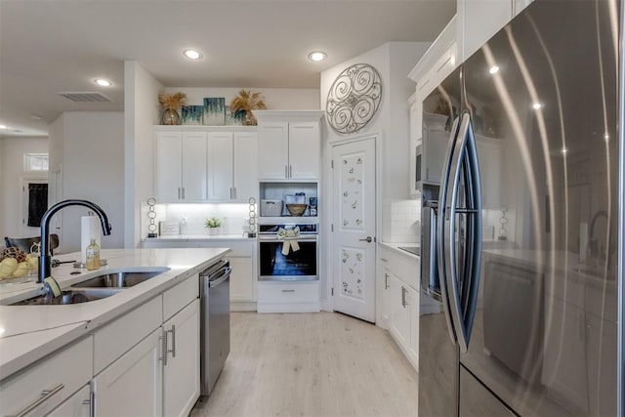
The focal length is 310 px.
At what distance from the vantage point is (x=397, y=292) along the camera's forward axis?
2.71m

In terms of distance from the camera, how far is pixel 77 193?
5.62 metres

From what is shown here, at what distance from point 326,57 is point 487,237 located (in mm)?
3271

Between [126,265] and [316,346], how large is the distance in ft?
5.96

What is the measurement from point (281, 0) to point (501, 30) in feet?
7.51

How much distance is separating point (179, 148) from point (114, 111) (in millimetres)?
2581

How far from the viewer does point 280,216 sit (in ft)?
12.7

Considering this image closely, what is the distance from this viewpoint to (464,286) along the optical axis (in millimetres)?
1034

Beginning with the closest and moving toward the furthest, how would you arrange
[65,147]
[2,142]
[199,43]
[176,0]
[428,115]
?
[428,115]
[176,0]
[199,43]
[65,147]
[2,142]

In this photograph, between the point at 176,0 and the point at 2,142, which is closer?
the point at 176,0

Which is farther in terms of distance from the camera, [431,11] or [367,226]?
[367,226]

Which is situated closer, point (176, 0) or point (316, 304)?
point (176, 0)

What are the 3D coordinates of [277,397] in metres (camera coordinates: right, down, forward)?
(-0.24, 1.29, 2.09)

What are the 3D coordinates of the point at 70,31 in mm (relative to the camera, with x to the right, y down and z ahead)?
(-2454, -1794, 3117)

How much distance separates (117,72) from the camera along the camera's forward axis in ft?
13.2

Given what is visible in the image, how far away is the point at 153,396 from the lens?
4.39ft

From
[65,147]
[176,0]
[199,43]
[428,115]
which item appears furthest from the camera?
[65,147]

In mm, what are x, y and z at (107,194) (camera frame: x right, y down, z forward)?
(-3737, -250, 5609)

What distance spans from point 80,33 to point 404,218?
12.7ft

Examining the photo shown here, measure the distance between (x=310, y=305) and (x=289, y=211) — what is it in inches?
47.1

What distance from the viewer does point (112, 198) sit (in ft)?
18.4

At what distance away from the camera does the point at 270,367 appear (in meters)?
2.47

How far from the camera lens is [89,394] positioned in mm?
928
